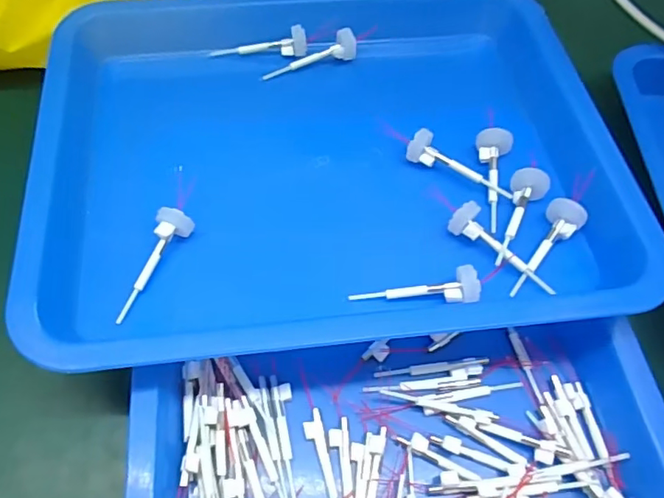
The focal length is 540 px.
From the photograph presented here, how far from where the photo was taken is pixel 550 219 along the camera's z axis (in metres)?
0.32

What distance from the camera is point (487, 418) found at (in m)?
0.29

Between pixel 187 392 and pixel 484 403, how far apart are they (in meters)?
0.16

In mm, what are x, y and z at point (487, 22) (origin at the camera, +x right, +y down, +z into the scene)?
(109, -160, 390)

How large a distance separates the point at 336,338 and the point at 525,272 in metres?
0.11

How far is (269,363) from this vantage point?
299 mm

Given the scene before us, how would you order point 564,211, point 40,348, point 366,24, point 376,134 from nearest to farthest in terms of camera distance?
point 40,348, point 564,211, point 376,134, point 366,24

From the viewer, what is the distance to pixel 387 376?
30.3cm

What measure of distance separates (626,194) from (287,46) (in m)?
0.23

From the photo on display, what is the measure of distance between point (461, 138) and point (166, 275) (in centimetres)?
20.1

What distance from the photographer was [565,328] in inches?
12.43

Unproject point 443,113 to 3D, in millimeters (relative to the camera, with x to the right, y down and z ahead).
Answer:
(73, -89, 361)

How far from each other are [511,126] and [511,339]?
0.13 m

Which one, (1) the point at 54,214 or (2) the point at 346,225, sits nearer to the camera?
(1) the point at 54,214

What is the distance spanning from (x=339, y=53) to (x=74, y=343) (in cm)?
25.6

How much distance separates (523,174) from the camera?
326mm

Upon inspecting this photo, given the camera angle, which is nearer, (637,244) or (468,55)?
(637,244)

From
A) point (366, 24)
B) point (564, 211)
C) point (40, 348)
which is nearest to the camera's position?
point (40, 348)

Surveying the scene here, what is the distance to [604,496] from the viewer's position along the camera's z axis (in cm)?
27.0

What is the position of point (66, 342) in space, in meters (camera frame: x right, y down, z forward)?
(-0.126, 0.045, 0.249)

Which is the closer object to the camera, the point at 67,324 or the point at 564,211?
the point at 67,324

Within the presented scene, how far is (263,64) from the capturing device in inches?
14.89

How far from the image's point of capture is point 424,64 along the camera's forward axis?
0.38 m
